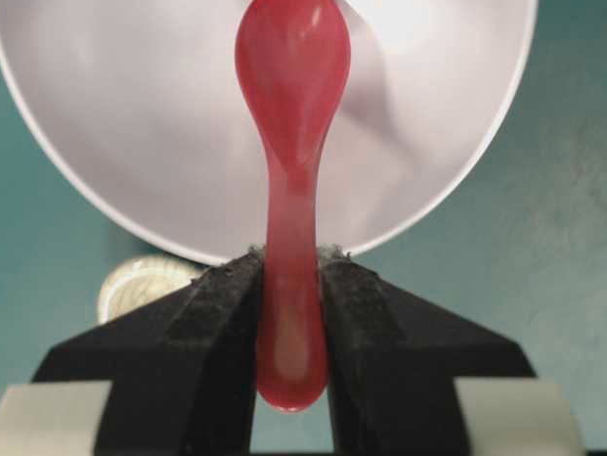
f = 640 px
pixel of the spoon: (289,138)
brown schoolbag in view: No
